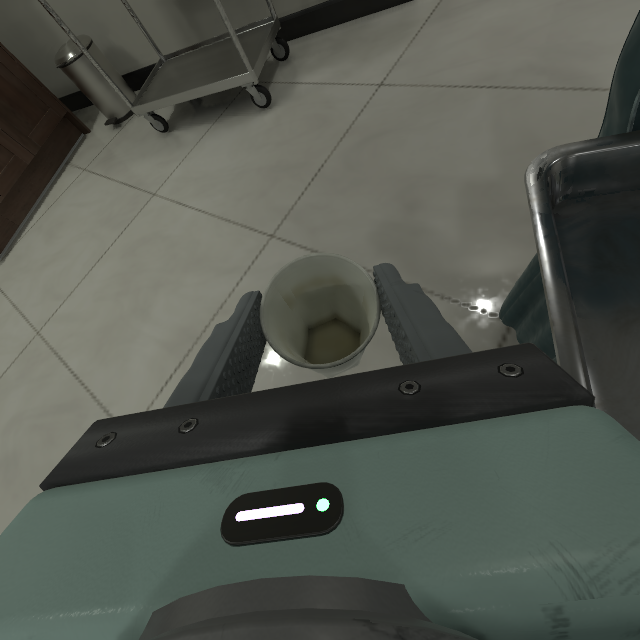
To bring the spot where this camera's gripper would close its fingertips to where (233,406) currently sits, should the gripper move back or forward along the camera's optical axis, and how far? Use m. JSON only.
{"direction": "back", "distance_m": 0.110}

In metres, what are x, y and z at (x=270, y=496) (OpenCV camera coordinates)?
(-0.008, 0.028, 0.051)

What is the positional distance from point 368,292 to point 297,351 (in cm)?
6.7

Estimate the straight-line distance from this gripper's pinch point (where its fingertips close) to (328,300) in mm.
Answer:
33

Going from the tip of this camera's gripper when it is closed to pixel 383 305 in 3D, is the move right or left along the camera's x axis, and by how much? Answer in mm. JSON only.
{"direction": "right", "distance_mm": 31}

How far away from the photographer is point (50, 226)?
1.76 meters

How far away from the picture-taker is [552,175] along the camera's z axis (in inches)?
12.52

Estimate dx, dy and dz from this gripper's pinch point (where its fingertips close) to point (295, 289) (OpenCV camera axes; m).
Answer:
(-0.015, -0.005, 0.012)

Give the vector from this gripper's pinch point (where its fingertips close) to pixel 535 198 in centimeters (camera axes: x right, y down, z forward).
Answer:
(20.5, -10.2, 11.7)

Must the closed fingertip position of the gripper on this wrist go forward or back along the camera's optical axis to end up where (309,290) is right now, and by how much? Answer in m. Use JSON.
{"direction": "forward", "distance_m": 0.020}

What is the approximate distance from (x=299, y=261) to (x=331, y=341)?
7.3 cm

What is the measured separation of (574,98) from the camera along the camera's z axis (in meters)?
0.95

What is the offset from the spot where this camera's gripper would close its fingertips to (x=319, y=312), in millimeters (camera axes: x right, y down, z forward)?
(0, 8, 41)

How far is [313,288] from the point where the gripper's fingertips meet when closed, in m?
0.02

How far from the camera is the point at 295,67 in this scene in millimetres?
1591

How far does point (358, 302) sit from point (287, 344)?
52 millimetres

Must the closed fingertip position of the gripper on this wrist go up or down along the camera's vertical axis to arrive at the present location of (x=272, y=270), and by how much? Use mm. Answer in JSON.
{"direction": "up", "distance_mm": 154}

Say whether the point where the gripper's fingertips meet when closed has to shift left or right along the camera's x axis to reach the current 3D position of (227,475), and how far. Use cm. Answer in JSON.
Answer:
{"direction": "left", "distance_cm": 1.6}

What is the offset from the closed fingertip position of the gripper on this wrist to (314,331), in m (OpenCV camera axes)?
(-0.004, 0.022, 0.051)

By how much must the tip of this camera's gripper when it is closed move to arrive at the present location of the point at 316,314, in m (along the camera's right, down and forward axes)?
(-0.002, 0.010, 0.041)
